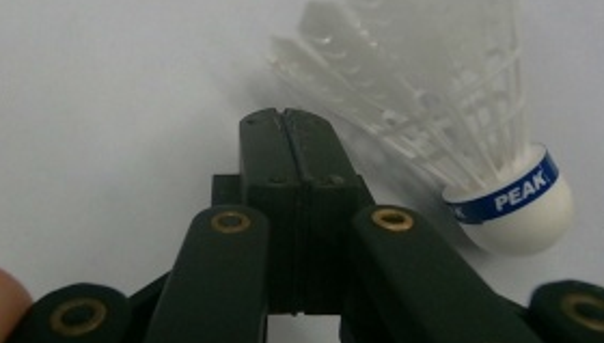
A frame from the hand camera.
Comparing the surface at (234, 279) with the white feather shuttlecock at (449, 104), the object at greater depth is the white feather shuttlecock at (449, 104).
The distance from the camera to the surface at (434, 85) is 12 cm.
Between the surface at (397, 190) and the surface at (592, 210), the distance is 6 cm.
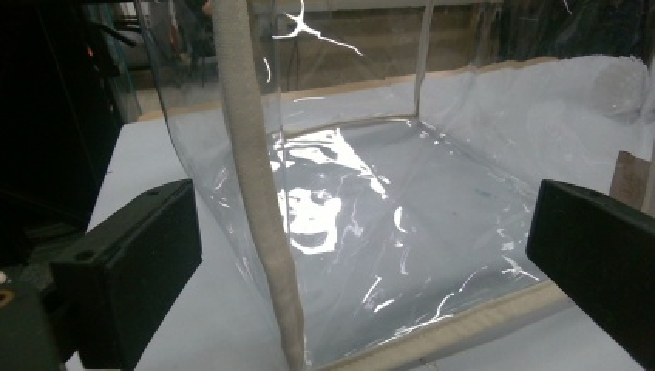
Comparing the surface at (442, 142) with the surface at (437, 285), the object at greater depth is the surface at (442, 142).
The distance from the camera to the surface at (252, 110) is 10 cm.
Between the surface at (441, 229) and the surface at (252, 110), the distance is 16 cm.
